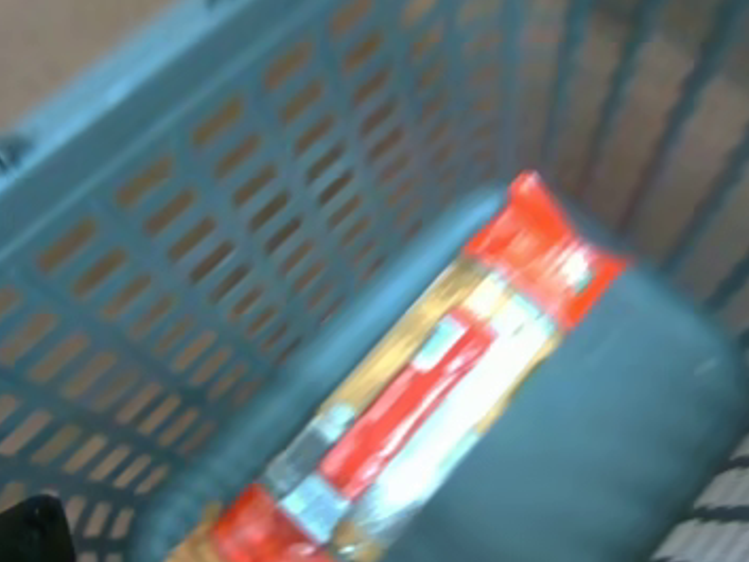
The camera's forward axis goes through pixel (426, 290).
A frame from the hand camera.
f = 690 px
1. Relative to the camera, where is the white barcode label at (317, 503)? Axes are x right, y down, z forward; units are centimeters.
(-5.7, 11.5, 37.1)
